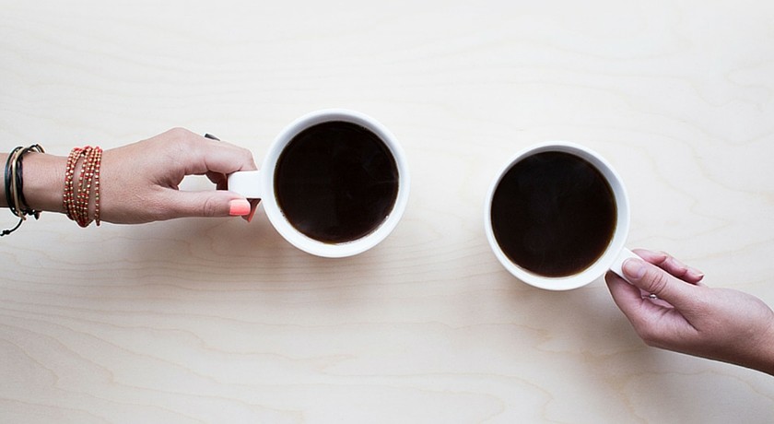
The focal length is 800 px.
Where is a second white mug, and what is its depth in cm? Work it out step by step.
Pixel: (557, 216)
Opposite edges: (513, 157), (602, 275)
Apparent size = √((602 − 513)² + (275 − 157)²) = 148 px
Real size ≈ 9.9 cm
Depth = focal length × real size / apparent size = 800 × 9.9 / 148 = 53.5 cm
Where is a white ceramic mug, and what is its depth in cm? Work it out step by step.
Pixel: (273, 208)
Opposite edges: (228, 186), (407, 184)
Apparent size = √((407 − 228)² + (186 − 184)²) = 179 px
Real size ≈ 11.5 cm
Depth = focal length × real size / apparent size = 800 × 11.5 / 179 = 51.4 cm
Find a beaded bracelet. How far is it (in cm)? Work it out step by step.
Pixel: (82, 184)
Opposite edges: (79, 225), (87, 146)
Apparent size = √((87 − 79)² + (225 − 146)²) = 79 px
Real size ≈ 5.1 cm
Depth = focal length × real size / apparent size = 800 × 5.1 / 79 = 51.6 cm
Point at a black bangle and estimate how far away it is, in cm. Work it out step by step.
Pixel: (21, 181)
Opposite edges: (25, 214), (27, 147)
Apparent size = √((27 − 25)² + (214 − 147)²) = 67 px
Real size ≈ 4.4 cm
Depth = focal length × real size / apparent size = 800 × 4.4 / 67 = 52.5 cm
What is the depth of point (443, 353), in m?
0.576
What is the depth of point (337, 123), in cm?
52.3
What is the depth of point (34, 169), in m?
0.519
